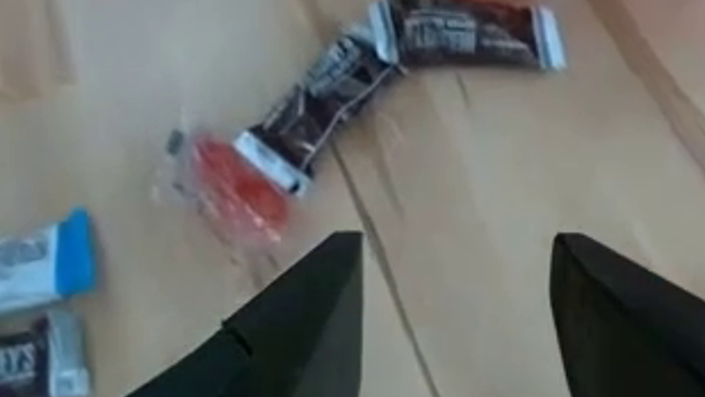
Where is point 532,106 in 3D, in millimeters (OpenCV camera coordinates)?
(69, -35, 278)

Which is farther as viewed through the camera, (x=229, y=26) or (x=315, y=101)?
(x=229, y=26)

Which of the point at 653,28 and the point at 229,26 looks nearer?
the point at 653,28

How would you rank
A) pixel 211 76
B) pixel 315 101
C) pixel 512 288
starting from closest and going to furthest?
pixel 512 288
pixel 315 101
pixel 211 76

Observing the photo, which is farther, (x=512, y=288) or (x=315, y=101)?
(x=315, y=101)

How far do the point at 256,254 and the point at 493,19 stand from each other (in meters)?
0.13

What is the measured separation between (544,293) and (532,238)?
0.02 m

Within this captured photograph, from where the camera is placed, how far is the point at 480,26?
0.28 meters

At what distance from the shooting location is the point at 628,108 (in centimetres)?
27.2

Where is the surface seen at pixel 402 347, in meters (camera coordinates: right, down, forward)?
(0.017, 0.050, 0.252)

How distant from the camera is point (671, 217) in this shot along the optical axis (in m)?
0.26

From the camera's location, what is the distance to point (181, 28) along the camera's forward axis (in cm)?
31.2

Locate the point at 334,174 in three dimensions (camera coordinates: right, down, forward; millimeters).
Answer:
(-6, -9, 279)

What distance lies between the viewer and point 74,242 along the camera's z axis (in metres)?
0.27

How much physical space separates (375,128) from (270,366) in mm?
219

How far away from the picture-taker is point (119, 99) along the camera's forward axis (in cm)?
30.3

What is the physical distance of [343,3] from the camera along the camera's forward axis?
30.7cm

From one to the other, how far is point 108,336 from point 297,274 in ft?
0.65

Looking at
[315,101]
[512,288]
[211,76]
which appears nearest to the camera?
[512,288]

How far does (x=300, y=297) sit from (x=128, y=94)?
0.792 feet

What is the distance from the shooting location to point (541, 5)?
29.3 centimetres

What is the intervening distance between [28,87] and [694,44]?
26.9 centimetres

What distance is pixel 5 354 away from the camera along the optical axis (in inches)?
10.18
